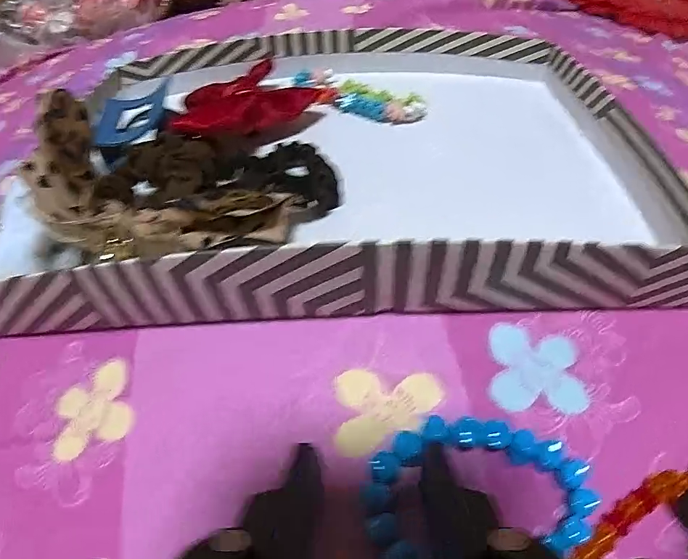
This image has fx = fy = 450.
Question: Distance between the surface at (x=265, y=547) and the chevron-striped box at (x=342, y=290) please
[meters] Round it. Tell me briefly.
Answer: About 0.09 m apart.

Question: Depth of the red bow at (x=255, y=104) from the viewer (meters)? Round it. Tell me briefly.
Answer: Estimated at 0.23 m.

Question: How far away does the chevron-striped box at (x=342, y=290) sit from the point where this was shot (meters)? Round it. Answer in a sentence.
Answer: It's roughly 0.14 m from the lens.

